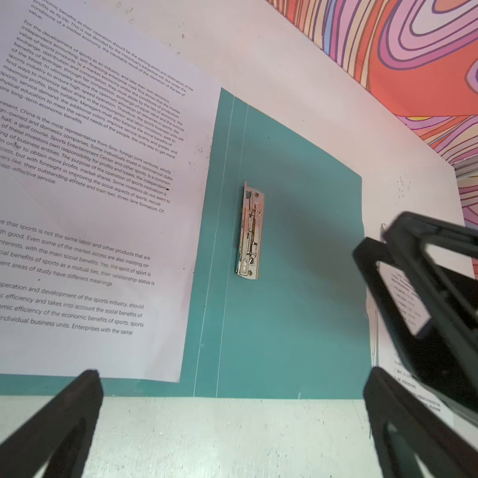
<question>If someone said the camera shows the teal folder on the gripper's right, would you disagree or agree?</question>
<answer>Agree.</answer>
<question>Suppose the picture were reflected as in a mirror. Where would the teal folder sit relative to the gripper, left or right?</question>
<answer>Left.</answer>
